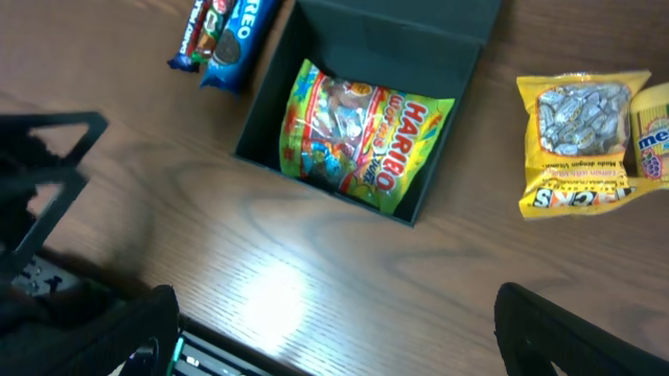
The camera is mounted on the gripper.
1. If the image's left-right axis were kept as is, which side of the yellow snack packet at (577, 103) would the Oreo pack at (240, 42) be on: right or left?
Left.
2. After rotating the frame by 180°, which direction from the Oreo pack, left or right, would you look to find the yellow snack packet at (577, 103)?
Left.
